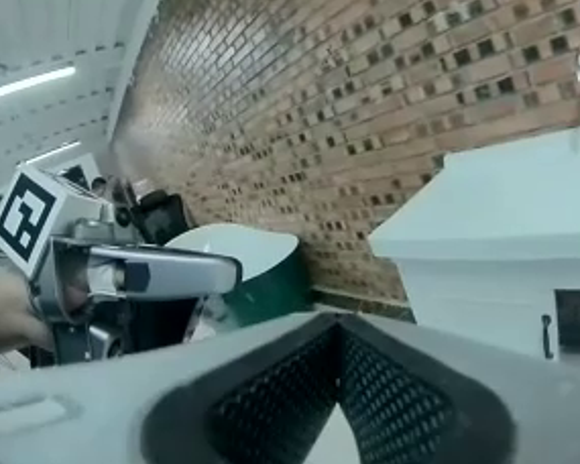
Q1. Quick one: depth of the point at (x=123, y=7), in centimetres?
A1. 222.8 cm

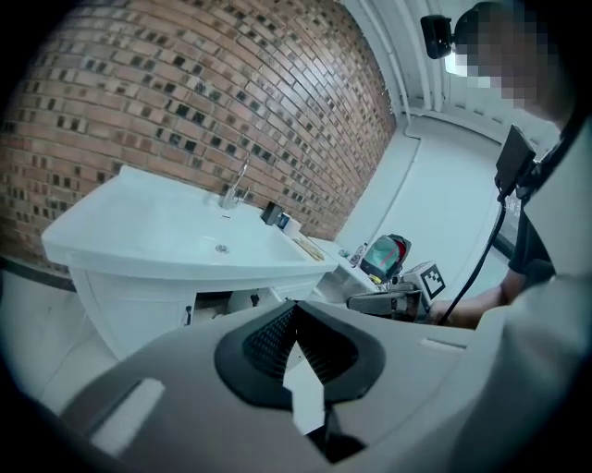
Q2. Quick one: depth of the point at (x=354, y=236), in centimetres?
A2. 160.6 cm

